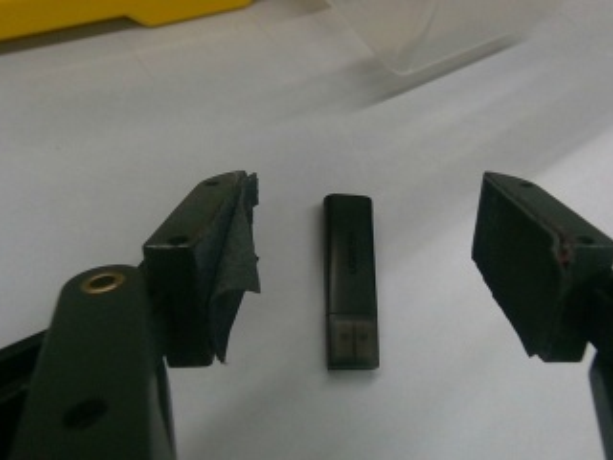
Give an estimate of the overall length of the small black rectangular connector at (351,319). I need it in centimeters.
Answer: 6.1 centimeters
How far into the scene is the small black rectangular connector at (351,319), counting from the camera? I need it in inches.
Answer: 5.3 inches
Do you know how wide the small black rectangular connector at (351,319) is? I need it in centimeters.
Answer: 1.6 centimeters
